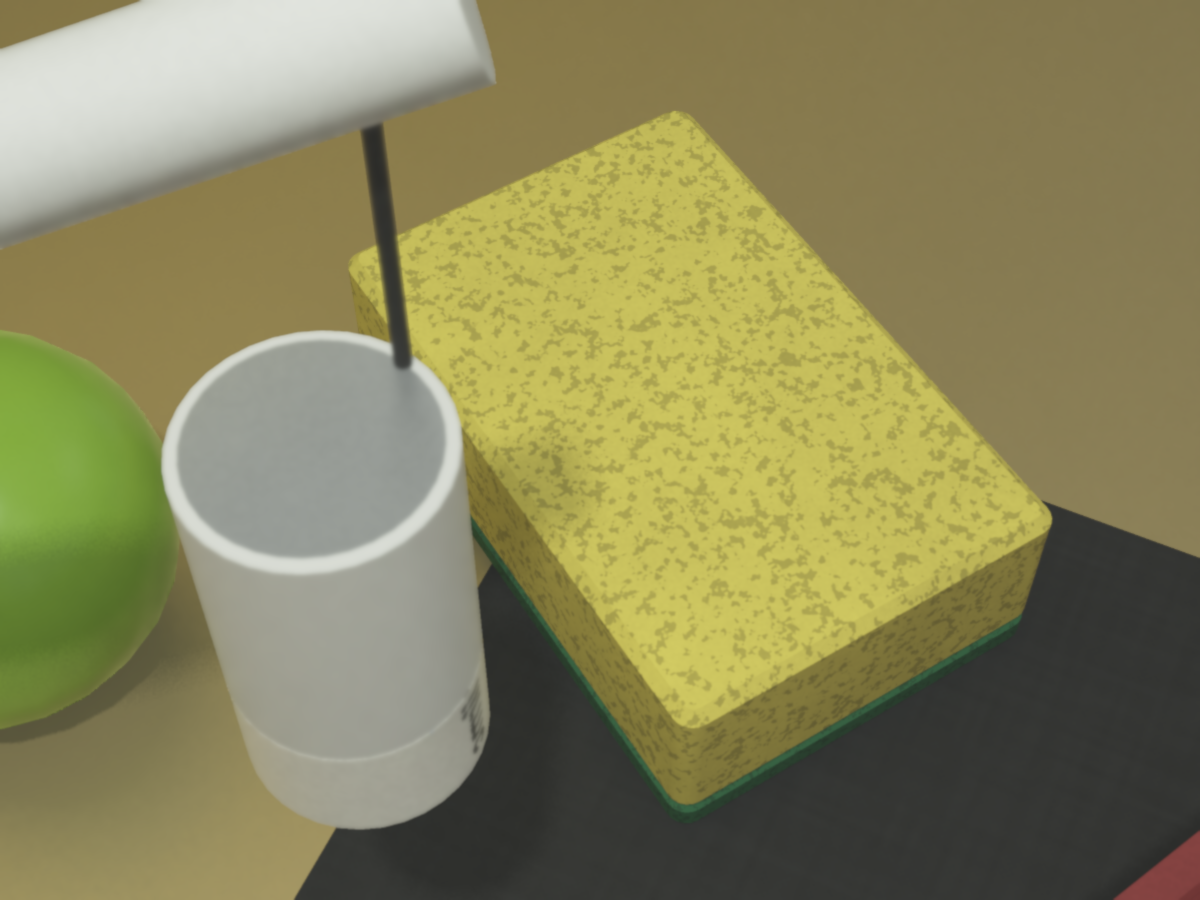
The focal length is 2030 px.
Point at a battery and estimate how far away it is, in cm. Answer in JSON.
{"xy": [335, 572], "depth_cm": 16.9}
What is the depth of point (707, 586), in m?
0.32
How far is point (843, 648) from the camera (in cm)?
31.4
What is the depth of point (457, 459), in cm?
17.5
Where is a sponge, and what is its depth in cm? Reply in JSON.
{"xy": [705, 460], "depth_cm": 33.2}
